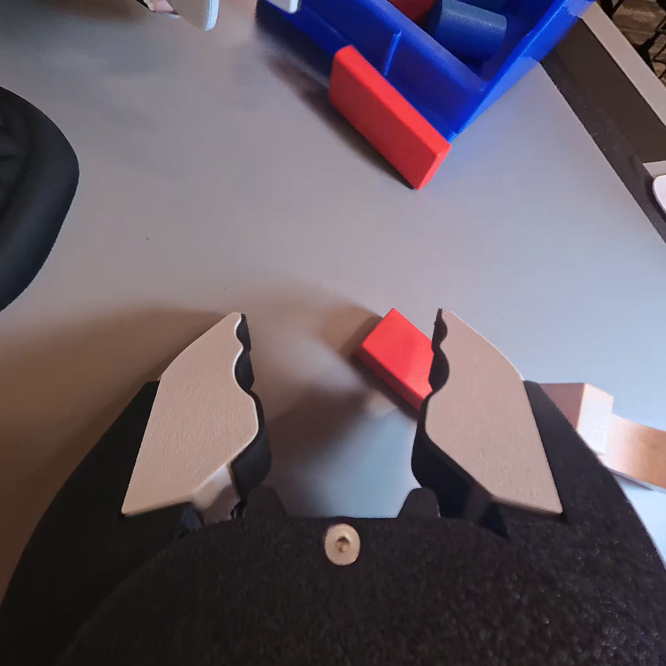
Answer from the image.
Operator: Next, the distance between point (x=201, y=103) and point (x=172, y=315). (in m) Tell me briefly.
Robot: About 0.140 m.
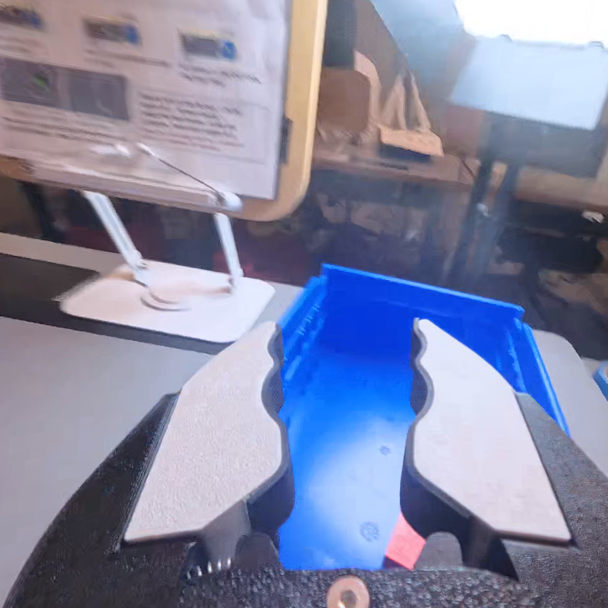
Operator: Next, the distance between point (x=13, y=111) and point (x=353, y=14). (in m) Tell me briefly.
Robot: About 1.242 m.
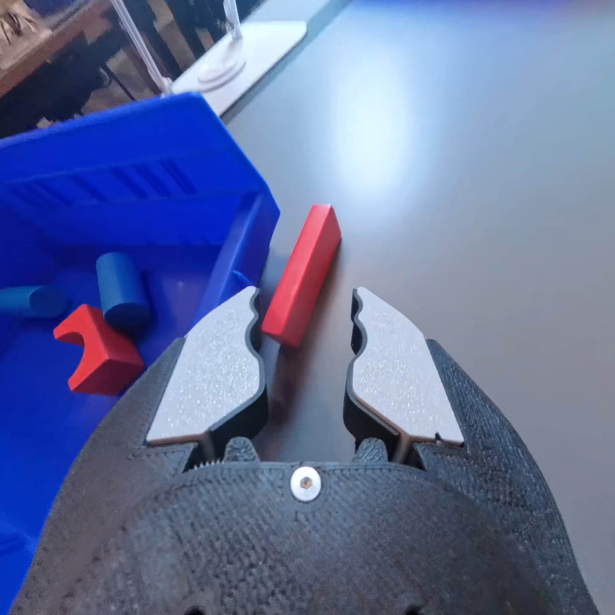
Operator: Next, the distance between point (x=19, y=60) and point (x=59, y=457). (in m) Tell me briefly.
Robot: About 1.490 m.
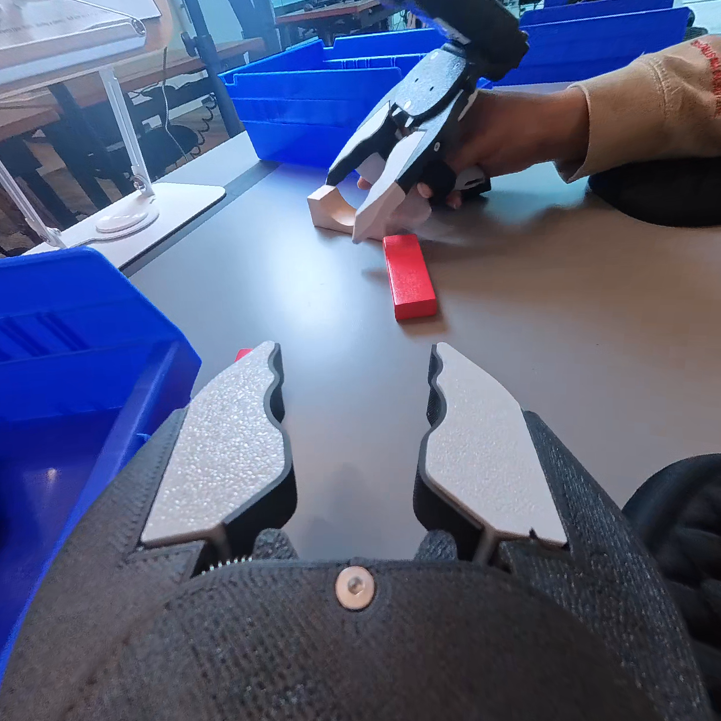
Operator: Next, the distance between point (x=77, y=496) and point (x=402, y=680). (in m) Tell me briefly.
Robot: About 0.215 m.
